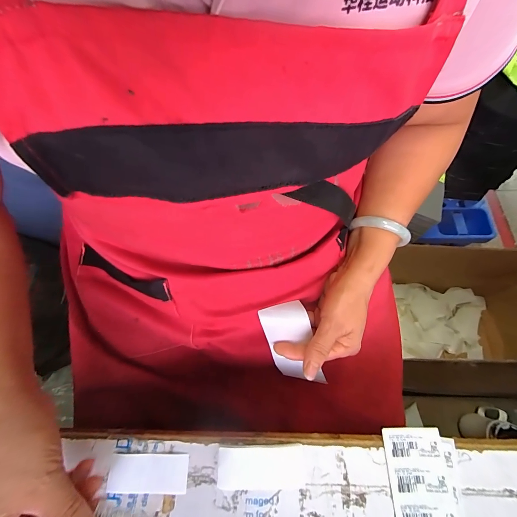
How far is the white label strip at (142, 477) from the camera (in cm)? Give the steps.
Endpoints: (108, 473), (187, 474)
True size ≈ 7.4 cm
Size in the image = √((187 − 108)² + (474 − 473)²) = 79 px
Focal length ≈ 260 px
Depth = focal length × true size / size in the image = 260 × 7.4 / 79 = 24.4 cm
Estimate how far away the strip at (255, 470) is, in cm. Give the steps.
Endpoints: (217, 470), (304, 466)
True size ≈ 8.0 cm
Size in the image = √((304 − 217)² + (470 − 466)²) = 87 px
Depth = focal length × true size / size in the image = 260 × 8.0 / 87 = 23.9 cm
